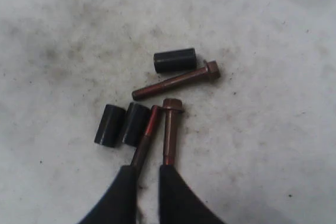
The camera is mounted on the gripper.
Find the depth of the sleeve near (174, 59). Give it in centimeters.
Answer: 23.2 centimeters
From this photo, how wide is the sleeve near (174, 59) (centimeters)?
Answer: 1.7 centimeters
